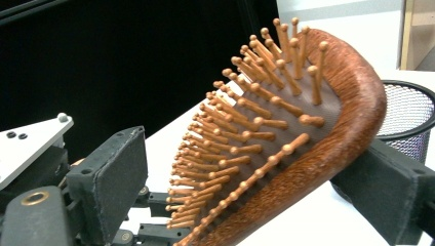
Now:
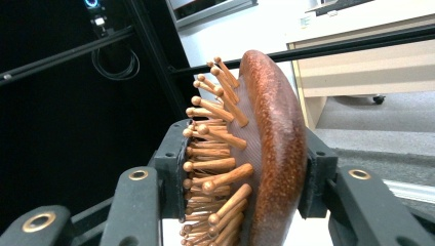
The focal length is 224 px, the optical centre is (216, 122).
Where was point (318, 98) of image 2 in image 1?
[430, 32]
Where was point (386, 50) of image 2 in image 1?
out of view
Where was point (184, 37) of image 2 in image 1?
out of view
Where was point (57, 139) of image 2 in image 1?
[143, 50]
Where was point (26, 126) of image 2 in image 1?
[120, 33]
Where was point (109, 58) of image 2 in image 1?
out of view
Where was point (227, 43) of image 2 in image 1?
out of view
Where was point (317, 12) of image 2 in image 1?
out of view
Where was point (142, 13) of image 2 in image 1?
out of view
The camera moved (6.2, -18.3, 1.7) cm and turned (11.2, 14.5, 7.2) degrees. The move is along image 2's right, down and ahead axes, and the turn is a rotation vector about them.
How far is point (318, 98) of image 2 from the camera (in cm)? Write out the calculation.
Same point in image 1: (430, 32)
Lens distortion: small
Without the rotation = (430, 32) rotated by (-11.2, -14.5, -7.2) degrees = (326, 73)
Shift in y = 73 - 98 = -25 px
Pixels from centre = 73 - 122 = -49 px
Depth = (focal length * move down - pixels from centre * move ahead) / shift = (224 * (-18.3) - (-49) * 1.7) / (-25) = (-4099.2 - (-83.3)) / (-25) = -4015.9 / (-25) = 160.6 cm
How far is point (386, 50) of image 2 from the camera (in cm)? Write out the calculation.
Same point in image 1: out of view, so can't triangulate
Depth ~ 102.8 cm
